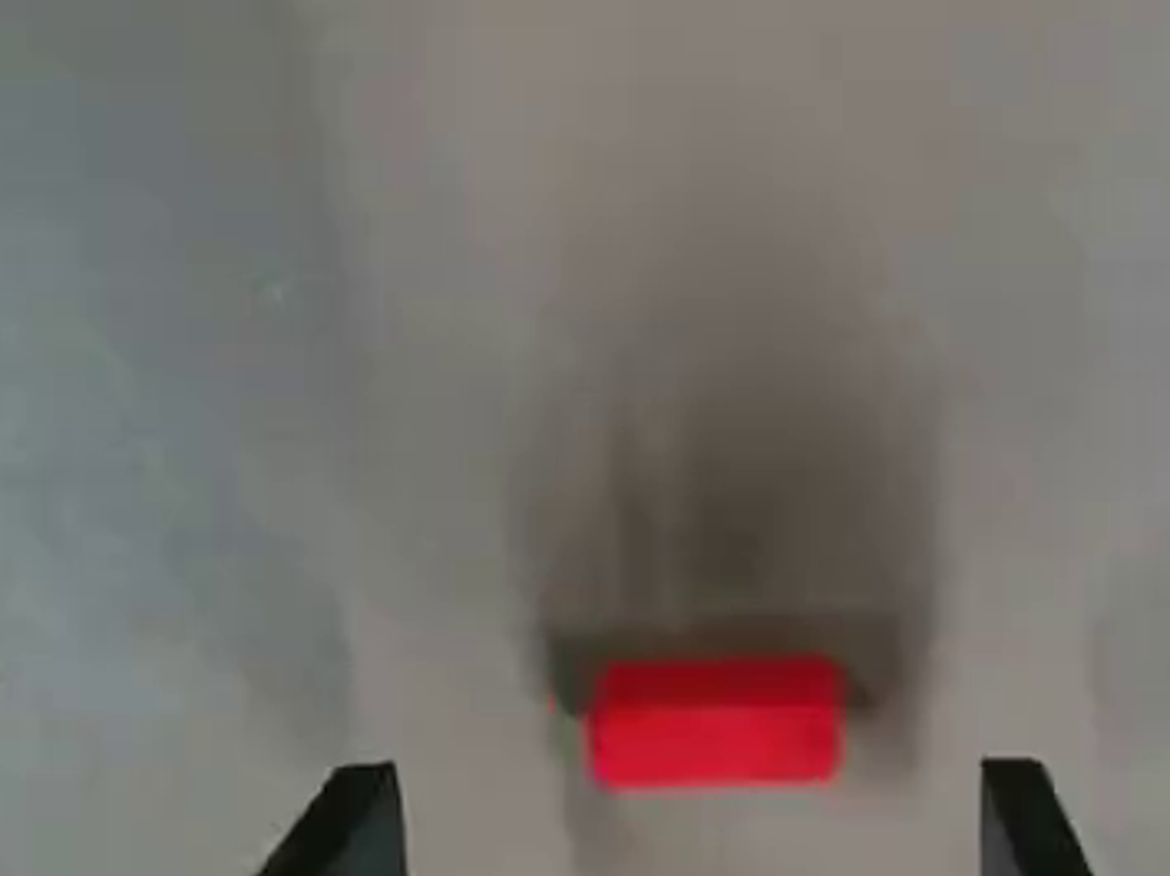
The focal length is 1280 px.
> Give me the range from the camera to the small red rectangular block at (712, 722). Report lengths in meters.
0.161 meters
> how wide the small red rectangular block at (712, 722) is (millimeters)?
15 millimeters
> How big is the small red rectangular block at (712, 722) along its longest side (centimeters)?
3.2 centimeters
